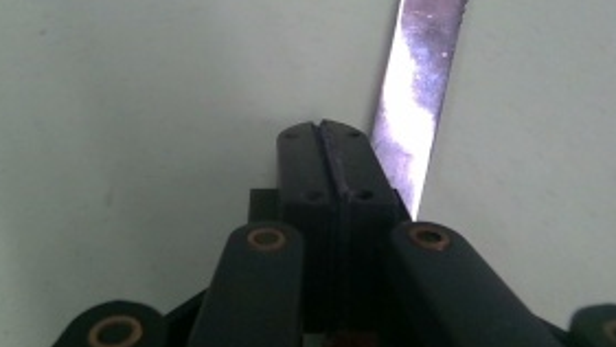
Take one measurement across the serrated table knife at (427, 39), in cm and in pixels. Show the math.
True size ≈ 1.4 cm
Endpoints: (396, 32), (454, 45)
Size in pixels = sqrt((454 - 396)^2 + (45 - 32)^2) = 59 px
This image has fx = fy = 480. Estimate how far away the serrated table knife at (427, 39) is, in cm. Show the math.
Distance = focal length * true size / size in pixels = 480 * 1.4 / 59 = 11.4 cm
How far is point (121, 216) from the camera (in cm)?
11.5
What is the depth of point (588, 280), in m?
0.102
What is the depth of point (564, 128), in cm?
10.7
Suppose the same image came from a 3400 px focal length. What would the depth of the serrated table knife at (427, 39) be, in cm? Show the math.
Distance = focal length * true size / size in pixels = 3400 * 1.4 / 59 = 80.7 cm
